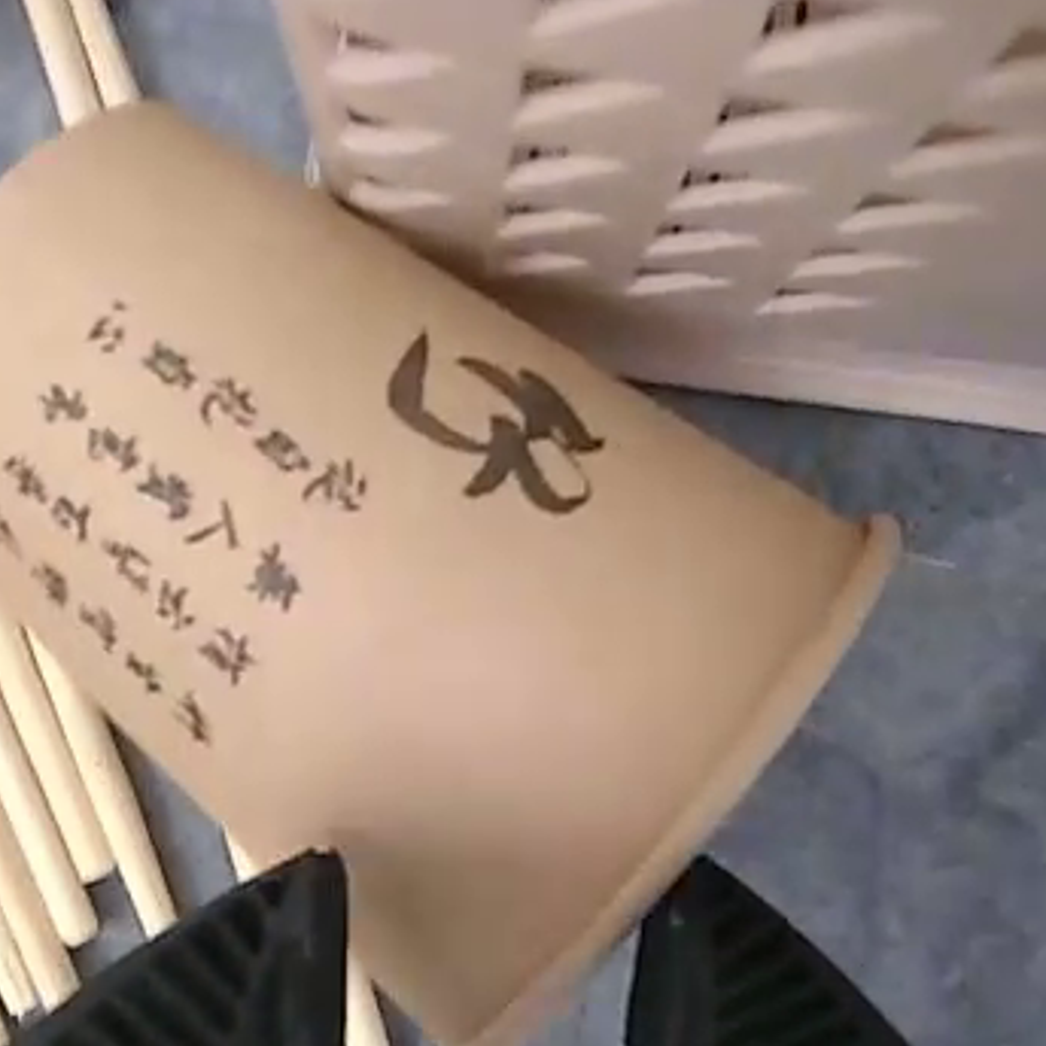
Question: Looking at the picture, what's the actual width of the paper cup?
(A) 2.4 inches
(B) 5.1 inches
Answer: (A) 2.4 inches

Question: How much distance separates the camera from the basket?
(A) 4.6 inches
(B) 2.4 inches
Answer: (A) 4.6 inches

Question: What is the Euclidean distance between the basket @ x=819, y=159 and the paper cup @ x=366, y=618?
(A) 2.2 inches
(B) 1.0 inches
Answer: (A) 2.2 inches

